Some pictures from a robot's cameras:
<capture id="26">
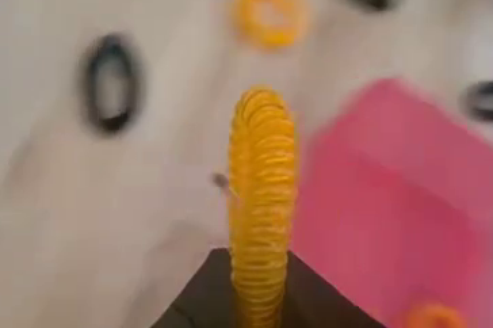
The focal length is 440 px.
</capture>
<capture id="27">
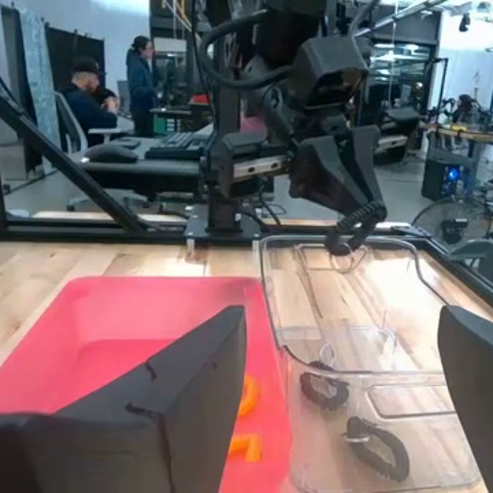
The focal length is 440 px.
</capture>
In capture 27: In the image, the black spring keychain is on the right.
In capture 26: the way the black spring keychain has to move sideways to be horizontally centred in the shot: right.
